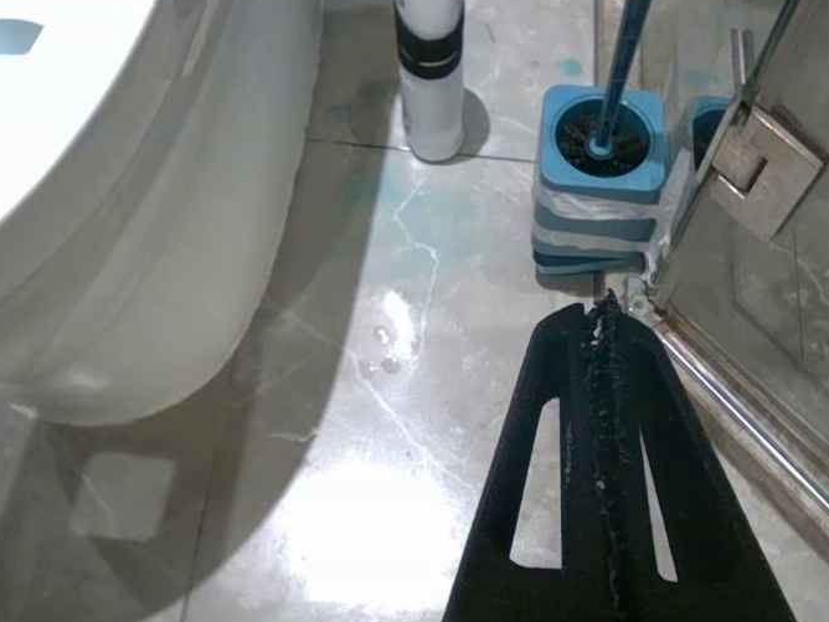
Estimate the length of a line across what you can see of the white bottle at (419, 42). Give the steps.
True size ≈ 5.4 cm
Edge pixels: (397, 44), (461, 41)
Size in the image = sqrt((461 - 397)^2 + (44 - 41)^2) = 64 px
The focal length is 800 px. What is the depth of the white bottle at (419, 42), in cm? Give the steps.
Depth = focal length * true size / size in the image = 800 * 5.4 / 64 = 67.5 cm
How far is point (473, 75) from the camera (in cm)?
85.5
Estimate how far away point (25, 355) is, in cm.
44.6
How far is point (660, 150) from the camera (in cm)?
64.0
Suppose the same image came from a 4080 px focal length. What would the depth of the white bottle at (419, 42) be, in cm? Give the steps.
Depth = focal length * true size / size in the image = 4080 * 5.4 / 64 = 344.2 cm
